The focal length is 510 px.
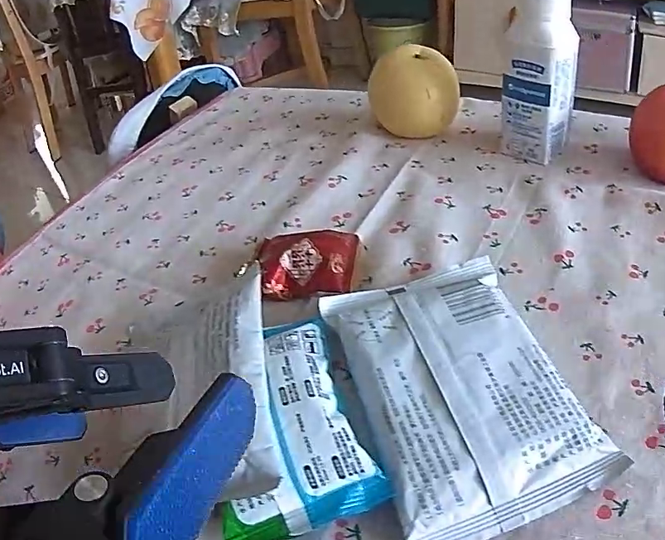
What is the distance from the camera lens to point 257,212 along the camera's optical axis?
1.256 ft

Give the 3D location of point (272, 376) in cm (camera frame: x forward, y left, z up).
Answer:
(22.8, 2.9, -4.8)

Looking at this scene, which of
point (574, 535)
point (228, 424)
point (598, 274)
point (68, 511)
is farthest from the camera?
point (598, 274)

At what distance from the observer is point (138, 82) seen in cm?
153.1

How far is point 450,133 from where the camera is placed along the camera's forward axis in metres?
0.426

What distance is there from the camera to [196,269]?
34.2 centimetres

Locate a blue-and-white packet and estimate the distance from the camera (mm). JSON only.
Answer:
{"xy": [316, 432], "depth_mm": 202}

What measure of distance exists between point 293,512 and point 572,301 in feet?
0.594

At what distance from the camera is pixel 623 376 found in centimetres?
21.2

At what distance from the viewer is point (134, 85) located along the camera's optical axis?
5.029 feet

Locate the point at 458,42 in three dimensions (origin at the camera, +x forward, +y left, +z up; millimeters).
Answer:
(1386, -352, 681)

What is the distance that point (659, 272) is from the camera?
0.838 feet

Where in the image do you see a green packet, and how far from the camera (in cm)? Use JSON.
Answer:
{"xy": [248, 532], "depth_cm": 18.7}

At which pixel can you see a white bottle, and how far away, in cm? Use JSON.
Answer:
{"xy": [537, 74], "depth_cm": 32.4}

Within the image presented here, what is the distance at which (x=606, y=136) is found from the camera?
1.241 ft

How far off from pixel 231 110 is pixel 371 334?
0.406 meters

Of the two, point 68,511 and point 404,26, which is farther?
point 404,26

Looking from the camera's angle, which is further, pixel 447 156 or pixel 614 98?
pixel 614 98

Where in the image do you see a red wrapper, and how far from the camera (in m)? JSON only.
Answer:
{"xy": [310, 263], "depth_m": 0.293}

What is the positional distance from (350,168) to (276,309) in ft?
0.499

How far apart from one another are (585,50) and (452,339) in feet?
4.146

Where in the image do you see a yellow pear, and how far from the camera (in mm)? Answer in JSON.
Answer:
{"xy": [413, 90], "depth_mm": 393}
